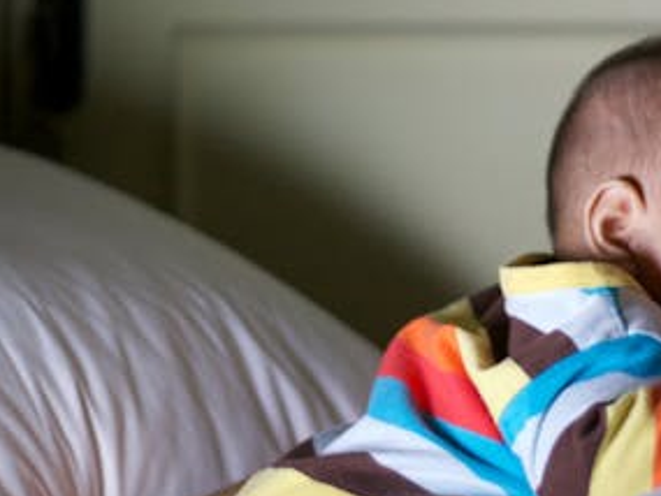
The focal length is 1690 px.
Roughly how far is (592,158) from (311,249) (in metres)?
0.66

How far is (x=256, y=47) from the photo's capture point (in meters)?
1.85

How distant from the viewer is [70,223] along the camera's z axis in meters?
1.28

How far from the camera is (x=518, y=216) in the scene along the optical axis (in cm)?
180

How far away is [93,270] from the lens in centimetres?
123

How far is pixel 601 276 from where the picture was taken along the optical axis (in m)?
1.06

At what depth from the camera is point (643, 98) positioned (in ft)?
4.01

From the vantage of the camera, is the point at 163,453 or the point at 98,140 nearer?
the point at 163,453

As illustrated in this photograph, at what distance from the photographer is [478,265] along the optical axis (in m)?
1.82

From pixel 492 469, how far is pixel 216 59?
0.94 m

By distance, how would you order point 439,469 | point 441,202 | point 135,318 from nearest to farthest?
point 439,469 → point 135,318 → point 441,202

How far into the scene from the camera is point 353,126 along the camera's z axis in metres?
1.83

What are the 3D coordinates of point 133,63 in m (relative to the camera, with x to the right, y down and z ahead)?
(-0.22, -0.21, 1.90)

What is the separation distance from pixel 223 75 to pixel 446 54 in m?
0.25

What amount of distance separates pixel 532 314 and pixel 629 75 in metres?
0.26

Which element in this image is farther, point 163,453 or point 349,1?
point 349,1

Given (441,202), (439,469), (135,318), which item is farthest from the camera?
(441,202)

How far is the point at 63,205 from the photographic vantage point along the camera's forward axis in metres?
1.31

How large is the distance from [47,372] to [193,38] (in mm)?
823

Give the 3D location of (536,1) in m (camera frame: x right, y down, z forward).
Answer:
(0.22, -0.26, 1.78)

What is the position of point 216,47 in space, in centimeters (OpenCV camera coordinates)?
(-12, -22, 186)

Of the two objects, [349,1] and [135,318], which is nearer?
[135,318]

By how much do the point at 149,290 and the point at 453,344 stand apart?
27cm
